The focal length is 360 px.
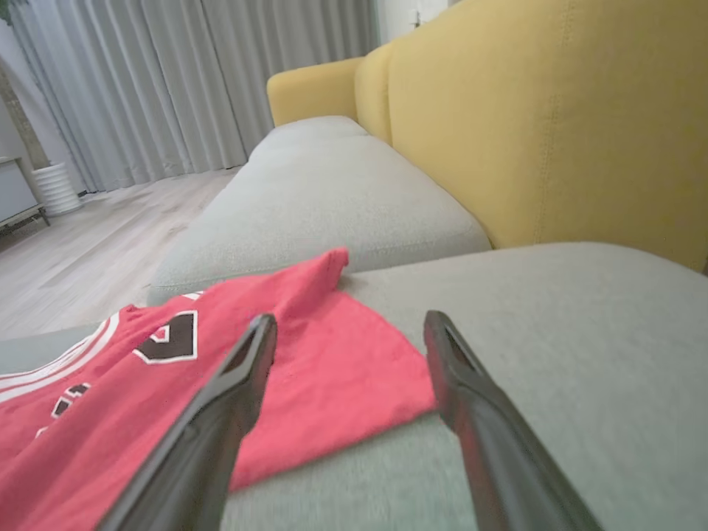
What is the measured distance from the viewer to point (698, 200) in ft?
1.613

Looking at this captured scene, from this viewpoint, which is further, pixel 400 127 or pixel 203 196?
pixel 203 196

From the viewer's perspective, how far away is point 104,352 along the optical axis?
294mm

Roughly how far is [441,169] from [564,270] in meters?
0.538

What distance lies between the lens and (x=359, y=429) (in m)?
0.191

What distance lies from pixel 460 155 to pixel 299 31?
3024mm

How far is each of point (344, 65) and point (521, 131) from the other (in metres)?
2.316

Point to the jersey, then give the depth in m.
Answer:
(330,355), 0.255 m

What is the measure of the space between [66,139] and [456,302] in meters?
4.164

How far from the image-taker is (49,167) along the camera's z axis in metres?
2.738

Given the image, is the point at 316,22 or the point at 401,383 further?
the point at 316,22

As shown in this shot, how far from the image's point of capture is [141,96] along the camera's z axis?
319.0 centimetres

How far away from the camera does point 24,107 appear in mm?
2859

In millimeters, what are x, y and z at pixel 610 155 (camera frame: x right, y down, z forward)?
(314, -134, 457)

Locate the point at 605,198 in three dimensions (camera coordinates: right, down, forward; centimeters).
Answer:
(32.4, -8.7, 47.9)

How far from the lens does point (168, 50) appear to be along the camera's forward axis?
307.8 centimetres

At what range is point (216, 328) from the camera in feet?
0.866

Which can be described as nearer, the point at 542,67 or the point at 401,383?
the point at 401,383
